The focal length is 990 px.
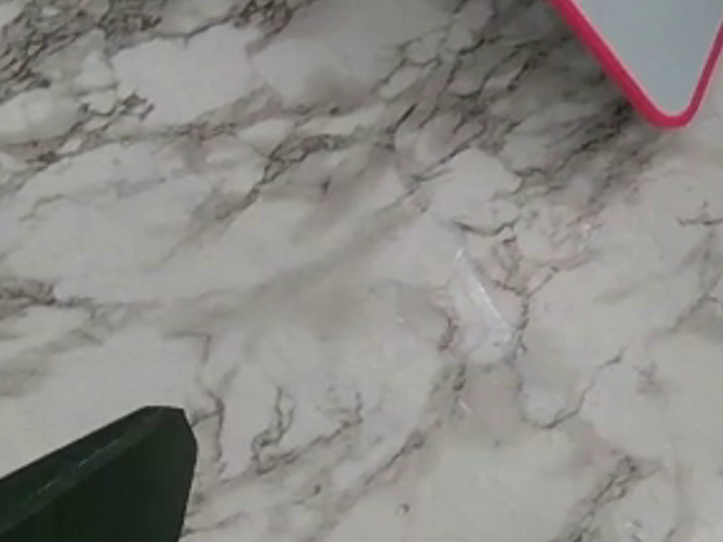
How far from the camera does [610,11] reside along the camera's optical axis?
401mm

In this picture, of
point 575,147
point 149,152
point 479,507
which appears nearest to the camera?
point 479,507

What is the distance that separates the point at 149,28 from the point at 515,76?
0.17 metres

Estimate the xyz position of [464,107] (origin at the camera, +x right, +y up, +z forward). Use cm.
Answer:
(4.9, 7.6, 46.2)

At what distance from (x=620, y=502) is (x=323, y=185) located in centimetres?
18.9

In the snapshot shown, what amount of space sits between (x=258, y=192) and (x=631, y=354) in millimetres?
179

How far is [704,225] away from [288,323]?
20.5 centimetres

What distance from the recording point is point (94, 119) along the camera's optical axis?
434 millimetres

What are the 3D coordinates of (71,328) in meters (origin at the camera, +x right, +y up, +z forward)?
(-0.112, -0.023, 0.405)

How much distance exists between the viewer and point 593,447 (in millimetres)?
420

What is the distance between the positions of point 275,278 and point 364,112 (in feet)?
0.29

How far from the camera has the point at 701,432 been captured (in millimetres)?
429

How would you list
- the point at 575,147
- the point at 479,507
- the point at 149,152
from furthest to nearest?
the point at 575,147 > the point at 149,152 > the point at 479,507

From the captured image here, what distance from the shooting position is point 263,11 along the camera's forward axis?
46.2cm

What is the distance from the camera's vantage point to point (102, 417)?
0.40 meters

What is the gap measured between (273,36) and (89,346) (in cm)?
16.0

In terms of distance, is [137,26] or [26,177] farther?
[137,26]

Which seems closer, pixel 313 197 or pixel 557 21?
pixel 313 197

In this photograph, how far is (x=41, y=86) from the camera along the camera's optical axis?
1.427 feet

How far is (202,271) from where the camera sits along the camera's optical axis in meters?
0.42

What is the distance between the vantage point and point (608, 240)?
1.483 feet

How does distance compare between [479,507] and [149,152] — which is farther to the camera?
[149,152]

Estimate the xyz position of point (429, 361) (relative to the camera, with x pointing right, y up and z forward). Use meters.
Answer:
(0.030, -0.039, 0.422)
